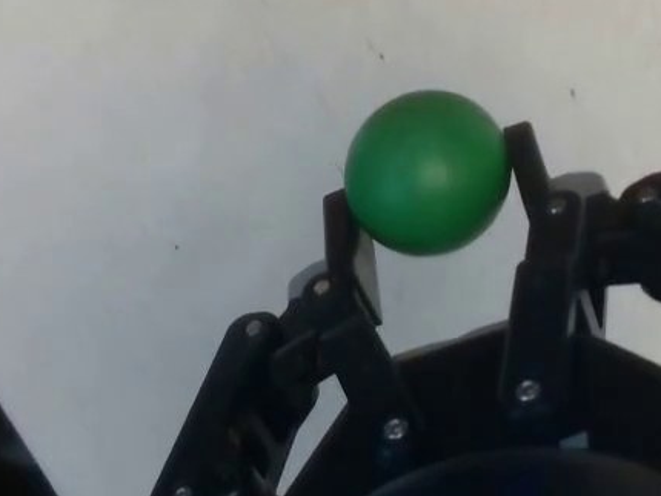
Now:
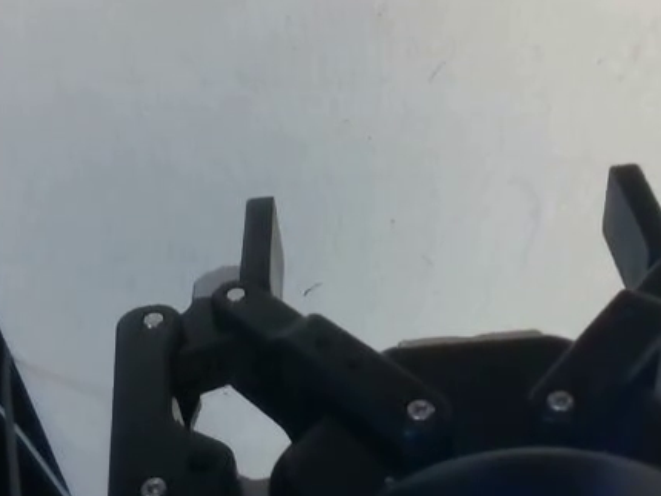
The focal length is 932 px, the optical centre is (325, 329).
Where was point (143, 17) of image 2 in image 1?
[154, 290]
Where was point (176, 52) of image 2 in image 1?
[186, 312]
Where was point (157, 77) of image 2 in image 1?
[176, 334]
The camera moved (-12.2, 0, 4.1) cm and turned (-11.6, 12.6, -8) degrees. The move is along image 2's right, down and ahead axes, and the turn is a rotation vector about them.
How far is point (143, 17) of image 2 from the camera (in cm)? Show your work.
Match in image 1: (154, 290)
Lens distortion: small
Without the rotation = (154, 290) rotated by (11.6, -12.6, 8) degrees = (-58, 45)
Disparity in x = -58 - 143 = -201 px
Pixels from centre = -58 - 325 = -383 px
Depth = (focal length × move right - pixels from centre × move ahead) / disparity = (932 × (-12.2) - (-383) × 4.1) / (-201) = (-11370.4 - (-1570.3)) / (-201) = -9800.1 / (-201) = 48.8 cm
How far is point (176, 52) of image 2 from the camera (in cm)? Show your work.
Match in image 1: (186, 312)
Lens distortion: small
Without the rotation = (186, 312) rotated by (11.6, -12.6, 8) degrees = (-23, 76)
Disparity in x = -23 - 176 = -199 px
Pixels from centre = -23 - 325 = -348 px
Depth = (focal length × move right - pixels from centre × move ahead) / disparity = (932 × (-12.2) - (-348) × 4.1) / (-199) = (-11370.4 - (-1426.8)) / (-199) = -9943.6 / (-199) = 50.0 cm
